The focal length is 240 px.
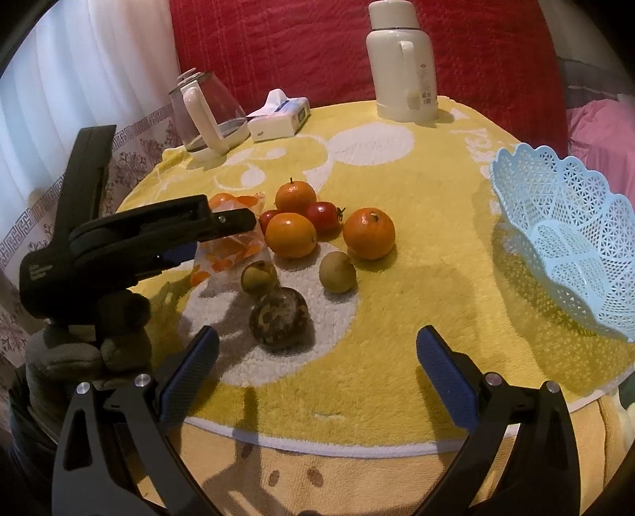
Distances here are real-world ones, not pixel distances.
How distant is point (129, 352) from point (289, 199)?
0.606ft

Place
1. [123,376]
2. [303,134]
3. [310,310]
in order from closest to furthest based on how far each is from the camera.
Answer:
1. [123,376]
2. [310,310]
3. [303,134]

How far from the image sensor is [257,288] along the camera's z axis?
0.18 metres

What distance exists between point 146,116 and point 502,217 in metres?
1.08

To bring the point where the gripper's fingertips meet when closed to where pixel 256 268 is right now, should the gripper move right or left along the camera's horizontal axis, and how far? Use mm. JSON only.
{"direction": "left", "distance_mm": 45}

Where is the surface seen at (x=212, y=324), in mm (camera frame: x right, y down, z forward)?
(-83, 52, 181)

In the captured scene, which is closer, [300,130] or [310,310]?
[310,310]

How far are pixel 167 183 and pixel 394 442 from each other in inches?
20.78

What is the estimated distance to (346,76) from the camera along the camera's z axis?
72.3 cm

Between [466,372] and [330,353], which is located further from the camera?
[330,353]

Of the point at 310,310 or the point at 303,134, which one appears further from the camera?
the point at 303,134

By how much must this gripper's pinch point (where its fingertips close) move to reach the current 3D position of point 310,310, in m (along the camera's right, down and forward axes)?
(-0.004, -0.001, 0.042)

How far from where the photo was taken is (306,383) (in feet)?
0.44

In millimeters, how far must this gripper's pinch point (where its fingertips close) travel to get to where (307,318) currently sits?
23

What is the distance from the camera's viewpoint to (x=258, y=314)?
0.15 metres

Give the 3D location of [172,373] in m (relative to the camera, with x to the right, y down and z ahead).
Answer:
(-0.052, 0.041, 0.070)

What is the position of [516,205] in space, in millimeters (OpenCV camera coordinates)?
(182, -50, 160)

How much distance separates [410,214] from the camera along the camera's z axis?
21.3cm

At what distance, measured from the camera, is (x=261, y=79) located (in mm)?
779

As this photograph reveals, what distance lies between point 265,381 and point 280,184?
240 millimetres

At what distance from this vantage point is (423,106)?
1.127 ft

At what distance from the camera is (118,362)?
0.321 feet

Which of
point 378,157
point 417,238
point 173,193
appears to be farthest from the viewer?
point 173,193

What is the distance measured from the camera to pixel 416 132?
0.32 metres

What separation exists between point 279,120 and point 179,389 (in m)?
0.46

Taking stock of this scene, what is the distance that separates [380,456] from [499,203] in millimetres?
169

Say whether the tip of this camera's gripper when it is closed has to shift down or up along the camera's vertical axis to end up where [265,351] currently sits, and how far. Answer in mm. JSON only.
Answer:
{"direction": "down", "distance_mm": 25}
